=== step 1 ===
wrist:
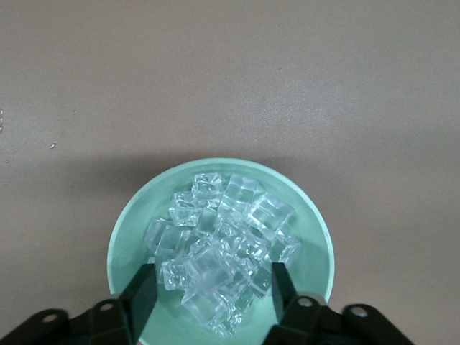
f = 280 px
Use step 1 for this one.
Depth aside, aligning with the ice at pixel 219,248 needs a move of 0.3 centimetres to the right and 0.8 centimetres up.
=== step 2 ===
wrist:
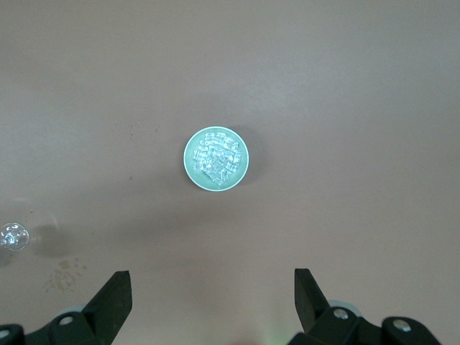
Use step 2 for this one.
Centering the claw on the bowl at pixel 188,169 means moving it 7.5 centimetres to the left and 2.0 centimetres up.
